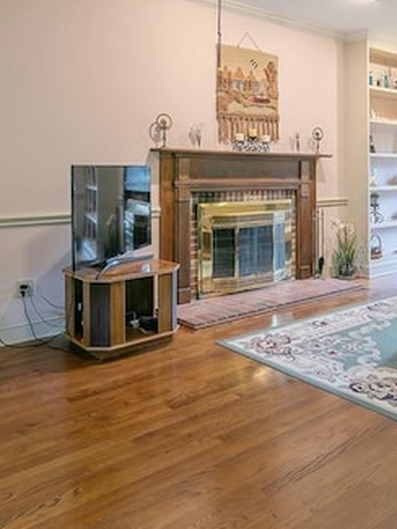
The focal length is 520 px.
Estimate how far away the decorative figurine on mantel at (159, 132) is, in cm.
435.9
